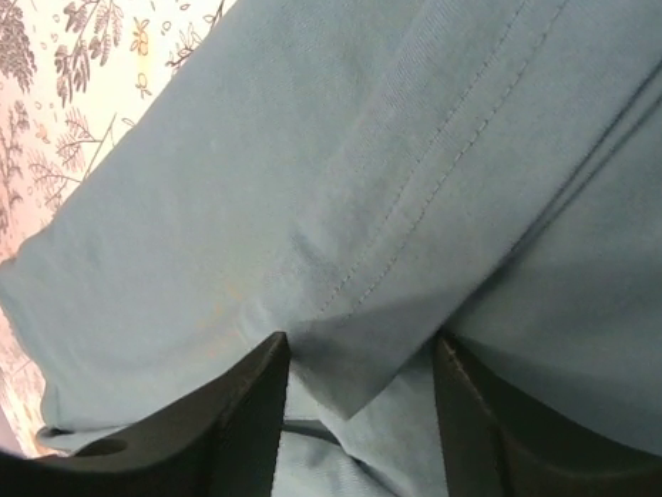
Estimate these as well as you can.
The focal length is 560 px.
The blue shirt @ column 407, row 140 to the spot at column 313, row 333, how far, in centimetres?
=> 6.4cm
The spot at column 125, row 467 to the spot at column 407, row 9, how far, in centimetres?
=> 10.6cm
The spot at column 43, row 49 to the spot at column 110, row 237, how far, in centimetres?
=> 9.6cm
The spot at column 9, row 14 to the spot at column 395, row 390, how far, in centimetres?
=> 27.6cm
